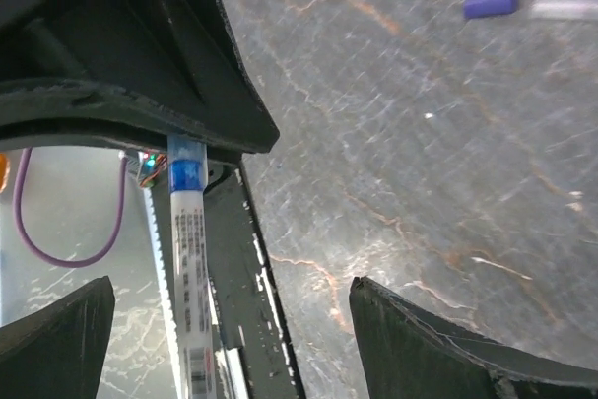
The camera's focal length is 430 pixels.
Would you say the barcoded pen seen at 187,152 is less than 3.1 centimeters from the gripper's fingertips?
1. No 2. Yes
1
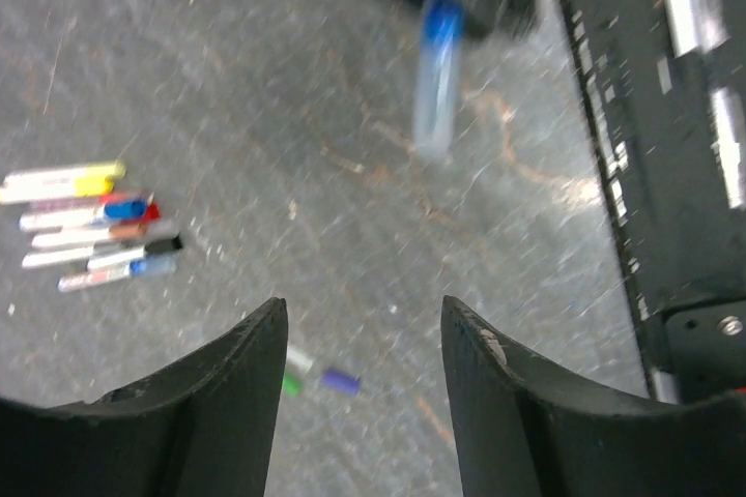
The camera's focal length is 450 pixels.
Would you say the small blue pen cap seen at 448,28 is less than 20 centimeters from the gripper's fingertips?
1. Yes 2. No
1
